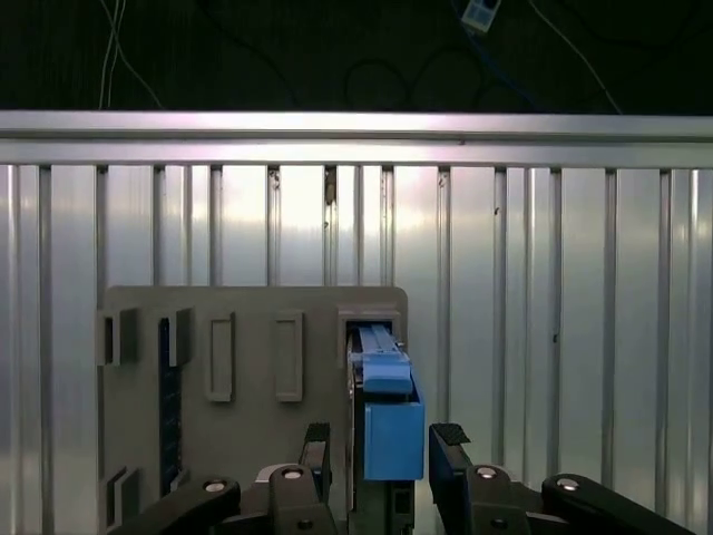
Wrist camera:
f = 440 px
Q1. What depth does the camera see the blue carrier bracket at (393, 400) at? Give it in millimetres. Answer in a sentence.
A1. From where the picture was taken, the blue carrier bracket at (393, 400) is about 154mm away.

Q2. What depth does the camera see the surface at (71, 40) at? Give it in millimetres. Answer in a sentence.
A2. From where the picture was taken, the surface at (71, 40) is about 1140mm away.

Q3. What depth does the camera see the surface at (247, 380) at? Give it in millimetres. Answer in a sentence.
A3. From where the picture was taken, the surface at (247, 380) is about 301mm away.

Q4. What depth does the camera see the surface at (127, 244) at? Give it in millimetres. Answer in a sentence.
A4. From where the picture was taken, the surface at (127, 244) is about 308mm away.

Q5. What depth does the camera see the surface at (496, 504) at? Give it in millimetres. Answer in a sentence.
A5. From where the picture was taken, the surface at (496, 504) is about 101mm away.

Q6. What depth does the camera see the surface at (185, 168) at? Give it in millimetres. Answer in a sentence.
A6. From where the picture was taken, the surface at (185, 168) is about 309mm away.

Q7. I need to know which of the surface at (510, 98) and the surface at (465, 484) is farther from the camera. Answer in a sentence.
A7. Between the surface at (510, 98) and the surface at (465, 484), the object deeper in the scene is the surface at (510, 98).

Q8. Between the blue carrier bracket at (393, 400) and the surface at (71, 40), how far is it? Give it in millimetres. Answer in a sentence.
A8. As the crow flies, the surface at (71, 40) to the blue carrier bracket at (393, 400) is 1399mm.

